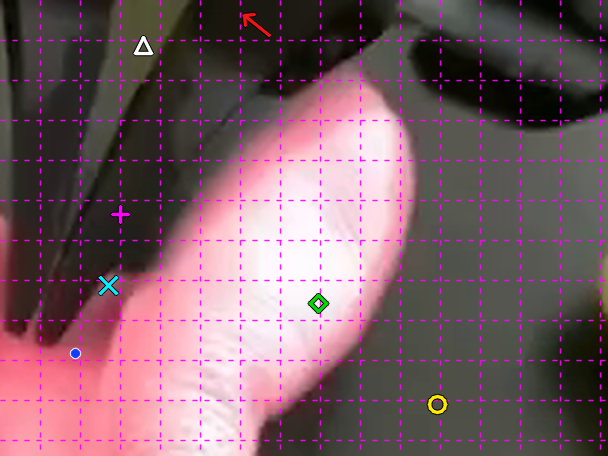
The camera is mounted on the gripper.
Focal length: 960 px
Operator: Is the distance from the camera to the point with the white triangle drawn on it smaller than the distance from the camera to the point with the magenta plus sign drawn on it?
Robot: No
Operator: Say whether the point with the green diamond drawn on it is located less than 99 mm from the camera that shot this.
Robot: No
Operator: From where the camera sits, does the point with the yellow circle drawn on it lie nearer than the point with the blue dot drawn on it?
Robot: No
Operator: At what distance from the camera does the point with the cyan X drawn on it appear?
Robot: About 189 mm
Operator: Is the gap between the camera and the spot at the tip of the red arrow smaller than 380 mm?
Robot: Yes
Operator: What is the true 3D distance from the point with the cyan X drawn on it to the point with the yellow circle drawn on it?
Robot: About 78 mm
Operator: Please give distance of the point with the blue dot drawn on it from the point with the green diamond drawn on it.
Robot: About 57 mm
